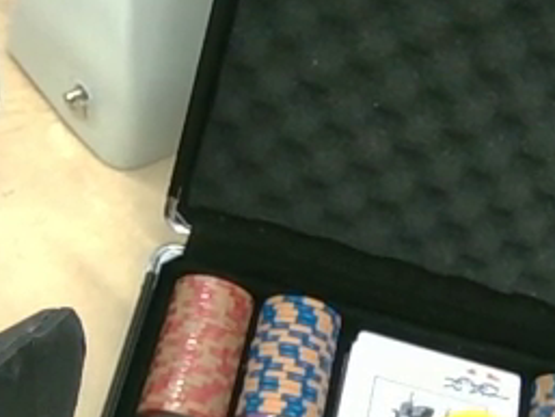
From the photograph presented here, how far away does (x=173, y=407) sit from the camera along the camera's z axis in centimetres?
36.9

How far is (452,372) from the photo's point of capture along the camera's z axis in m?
0.418

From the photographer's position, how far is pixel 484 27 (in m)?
0.343

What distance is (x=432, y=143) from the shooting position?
0.383 meters

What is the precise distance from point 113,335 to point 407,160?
0.168m

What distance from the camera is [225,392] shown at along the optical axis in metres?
0.383

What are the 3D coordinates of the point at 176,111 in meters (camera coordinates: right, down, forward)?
(-0.052, -0.050, 0.444)

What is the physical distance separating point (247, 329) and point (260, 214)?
5.7cm

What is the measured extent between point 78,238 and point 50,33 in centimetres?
10.5

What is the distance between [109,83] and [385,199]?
147 mm

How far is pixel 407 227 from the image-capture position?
0.415 m

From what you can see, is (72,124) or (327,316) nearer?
(327,316)

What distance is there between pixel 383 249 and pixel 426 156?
5.9 centimetres

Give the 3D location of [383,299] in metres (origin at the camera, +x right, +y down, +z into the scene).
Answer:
(0.053, 0.045, 0.423)

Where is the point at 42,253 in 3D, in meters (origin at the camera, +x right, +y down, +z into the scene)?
(-0.119, 0.023, 0.440)

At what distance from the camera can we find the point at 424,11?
34.2 centimetres

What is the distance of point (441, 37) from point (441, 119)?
0.041 metres

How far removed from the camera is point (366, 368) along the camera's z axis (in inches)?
16.18

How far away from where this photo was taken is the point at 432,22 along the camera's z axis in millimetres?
345

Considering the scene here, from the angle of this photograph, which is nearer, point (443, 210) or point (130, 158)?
point (443, 210)
